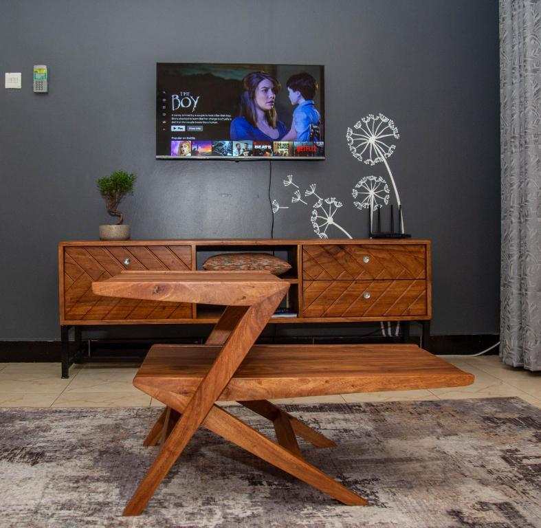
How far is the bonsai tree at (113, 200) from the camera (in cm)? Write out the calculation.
Edge pixels: (118, 170), (118, 224)
Real size ≈ 29.4 cm
Size in pixels = 224 - 170 = 54 px
Focal length ≈ 590 px
Depth = focal length · real size / size in pixels = 590 · 29.4 / 54 = 321.2 cm
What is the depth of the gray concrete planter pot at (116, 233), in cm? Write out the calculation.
Edge pixels: (99, 232), (130, 232)
Real size ≈ 16.5 cm
Size in pixels = 130 - 99 = 31 px
Depth = focal length · real size / size in pixels = 590 · 16.5 / 31 = 314.0 cm
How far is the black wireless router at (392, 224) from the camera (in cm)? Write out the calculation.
Edge pixels: (368, 236), (411, 236)
Real size ≈ 24.7 cm
Size in pixels = 411 - 368 = 43 px
Depth = focal length · real size / size in pixels = 590 · 24.7 / 43 = 338.9 cm
